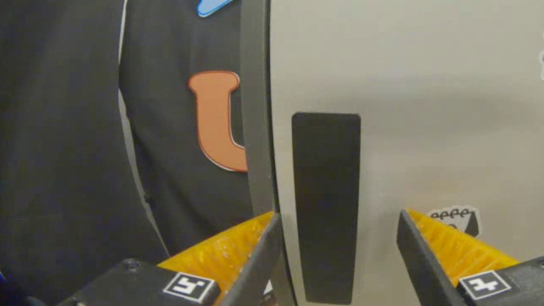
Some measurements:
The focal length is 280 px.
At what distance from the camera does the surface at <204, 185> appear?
82.2 cm

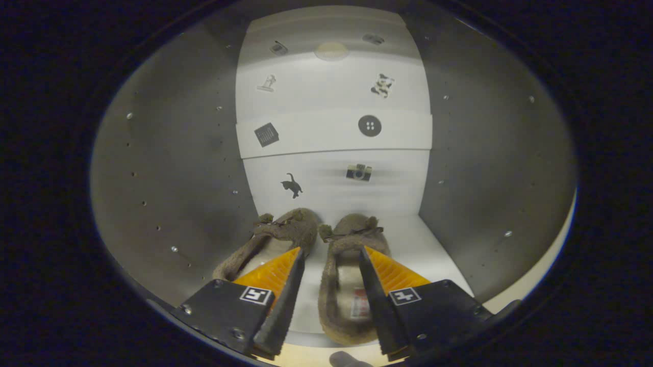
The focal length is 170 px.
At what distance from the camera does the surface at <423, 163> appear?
26.2 cm

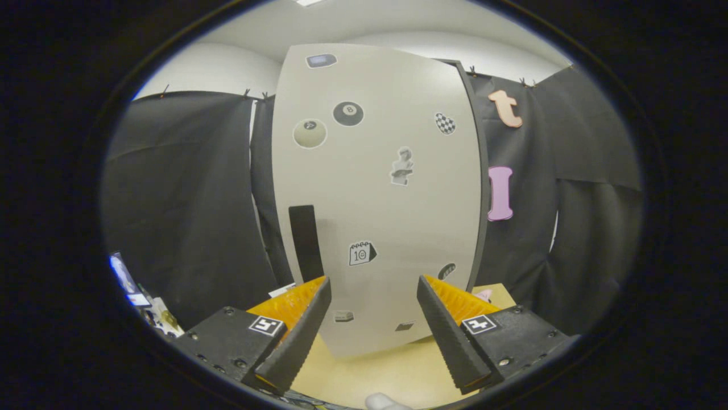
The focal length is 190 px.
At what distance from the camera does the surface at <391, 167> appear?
24.5 cm

